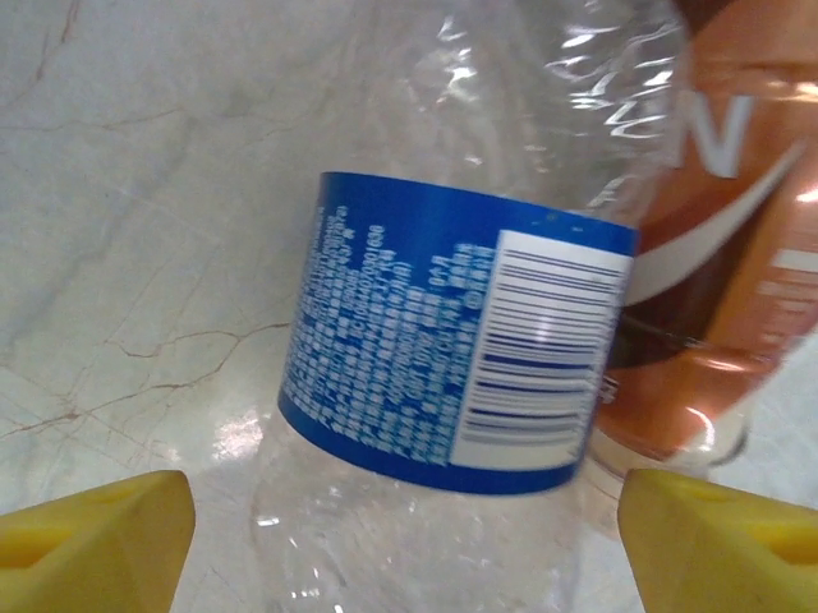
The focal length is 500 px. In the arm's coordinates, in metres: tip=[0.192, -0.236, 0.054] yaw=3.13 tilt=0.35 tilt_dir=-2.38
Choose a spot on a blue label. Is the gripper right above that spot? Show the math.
Blue label: pixel (447, 346)
Where the gripper would land: (368, 418)
Gap right in the image ≈ 0.001 m
Gap up in the image ≈ 0.035 m
Image right, in the arm's axes = (cos(yaw), sin(yaw)) = (cos(3.13), sin(3.13)) = (-1.000, 0.012)
Image up, in the arm's axes = (-sin(yaw), cos(yaw)) = (-0.012, -1.000)
Move = gap right × image right + gap up × image up = 0.001 × (-1.000, 0.012) + 0.035 × (-0.012, -1.000) = (-0.001, -0.035) m
Target = tip + move = (0.192, -0.236) + (-0.001, -0.035) = (0.191, -0.271) m
Distance to move = √((-0.001)² + (-0.035)²) = 0.035 m
Lined up (within 0.02 m)? 0.035 ≥ 0.02, so no
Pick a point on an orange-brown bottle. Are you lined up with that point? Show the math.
Orange-brown bottle: pixel (735, 244)
Where the gripper would land: (368, 418)
Gap right in the image ≈ 0.054 m
Gap up in the image ≈ 0.047 m
Image right, in the arm's axes = (cos(yaw), sin(yaw)) = (cos(3.13), sin(3.13)) = (-1.000, 0.012)
Image up, in the arm's axes = (-sin(yaw), cos(yaw)) = (-0.012, -1.000)
Move = gap right × image right + gap up × image up = 0.054 × (-1.000, 0.012) + 0.047 × (-0.012, -1.000) = (-0.055, -0.046) m
Target = tip + move = (0.192, -0.236) + (-0.055, -0.046) = (0.137, -0.282) m
Distance to move = √((-0.055)² + (-0.046)²) = 0.072 m
Lined up (within 0.02 m)? 0.072 ≥ 0.02, so no
